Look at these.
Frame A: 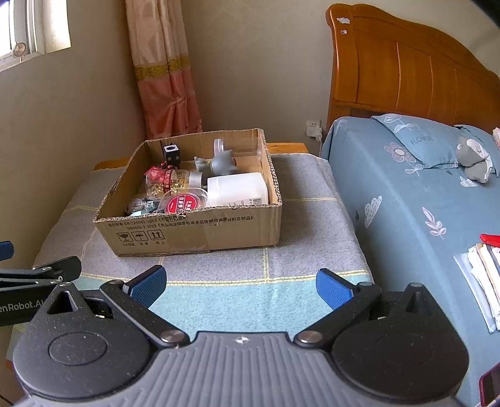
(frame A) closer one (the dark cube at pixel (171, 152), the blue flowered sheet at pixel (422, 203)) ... dark cube
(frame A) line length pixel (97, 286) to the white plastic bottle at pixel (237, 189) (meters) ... 0.254
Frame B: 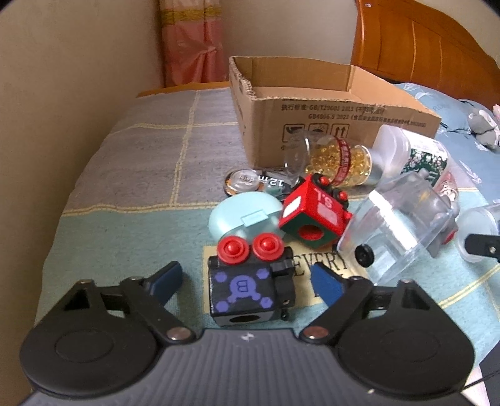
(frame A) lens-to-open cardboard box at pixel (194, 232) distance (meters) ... 0.292
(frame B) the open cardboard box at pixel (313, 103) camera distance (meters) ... 0.178
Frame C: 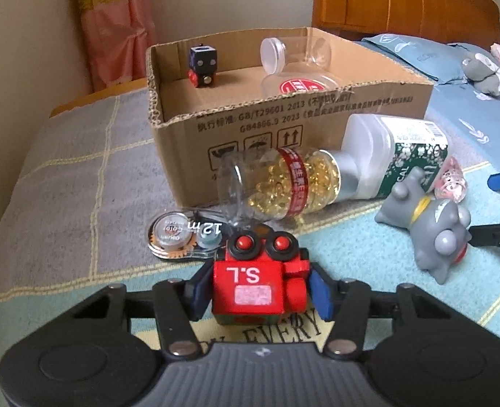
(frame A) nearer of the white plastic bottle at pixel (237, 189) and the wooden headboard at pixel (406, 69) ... white plastic bottle
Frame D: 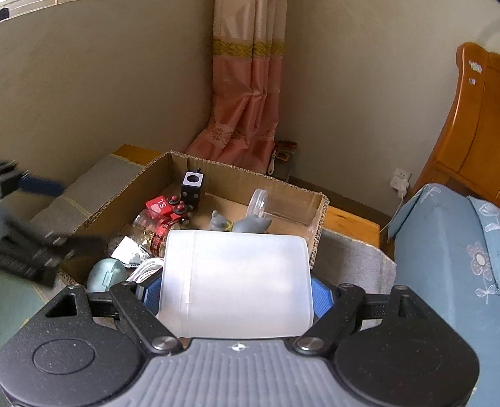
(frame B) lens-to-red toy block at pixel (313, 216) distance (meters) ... 0.139
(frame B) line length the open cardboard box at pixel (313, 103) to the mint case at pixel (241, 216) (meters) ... 0.113
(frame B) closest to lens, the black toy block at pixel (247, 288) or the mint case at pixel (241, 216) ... black toy block
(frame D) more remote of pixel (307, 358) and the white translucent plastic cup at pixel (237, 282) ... white translucent plastic cup at pixel (237, 282)
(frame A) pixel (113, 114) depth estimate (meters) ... 0.692
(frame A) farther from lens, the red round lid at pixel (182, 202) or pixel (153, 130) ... pixel (153, 130)
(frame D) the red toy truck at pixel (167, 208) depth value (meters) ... 0.317
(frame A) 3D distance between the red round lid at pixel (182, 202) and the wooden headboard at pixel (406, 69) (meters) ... 1.288
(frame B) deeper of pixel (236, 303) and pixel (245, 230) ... pixel (245, 230)
